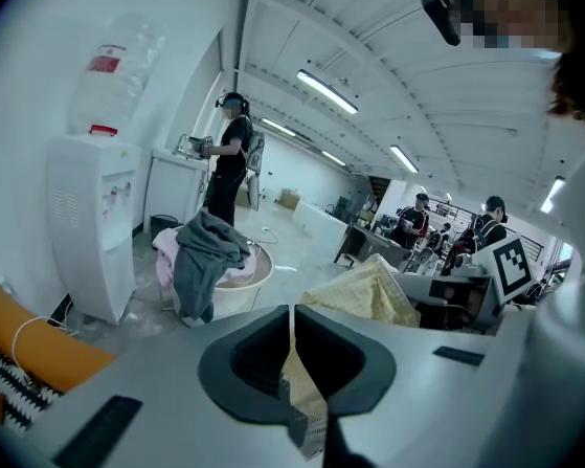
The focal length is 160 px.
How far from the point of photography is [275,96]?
3287mm

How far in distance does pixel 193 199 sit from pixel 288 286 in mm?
1242

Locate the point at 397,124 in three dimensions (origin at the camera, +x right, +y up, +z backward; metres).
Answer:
(2.202, 2.287, -2.536)

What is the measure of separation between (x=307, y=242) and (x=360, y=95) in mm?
3043

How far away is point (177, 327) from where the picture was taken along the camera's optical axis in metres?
0.677

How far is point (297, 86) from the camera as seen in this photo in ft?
8.647

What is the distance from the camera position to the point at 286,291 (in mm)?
1427

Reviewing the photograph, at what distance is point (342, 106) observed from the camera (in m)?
2.256

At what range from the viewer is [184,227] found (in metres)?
0.590

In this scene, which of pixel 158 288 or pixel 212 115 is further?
pixel 212 115

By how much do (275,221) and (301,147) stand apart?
331.2cm

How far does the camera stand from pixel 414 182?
4.186 metres

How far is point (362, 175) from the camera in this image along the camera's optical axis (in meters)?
5.250

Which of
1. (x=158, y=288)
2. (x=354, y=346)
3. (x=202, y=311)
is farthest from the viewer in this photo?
(x=158, y=288)

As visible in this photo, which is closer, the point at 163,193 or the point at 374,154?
the point at 163,193

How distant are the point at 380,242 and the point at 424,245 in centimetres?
255.6

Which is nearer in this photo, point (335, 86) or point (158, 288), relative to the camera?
point (158, 288)

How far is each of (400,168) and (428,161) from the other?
1.376 metres

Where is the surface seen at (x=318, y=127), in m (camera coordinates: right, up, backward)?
(0.809, 3.272, -4.237)

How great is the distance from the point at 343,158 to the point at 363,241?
3878 millimetres

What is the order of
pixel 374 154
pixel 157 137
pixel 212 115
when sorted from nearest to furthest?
pixel 157 137, pixel 212 115, pixel 374 154

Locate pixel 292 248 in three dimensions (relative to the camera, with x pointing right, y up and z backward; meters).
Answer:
(-0.001, -0.232, -2.483)

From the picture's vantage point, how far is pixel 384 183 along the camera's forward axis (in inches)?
196.38
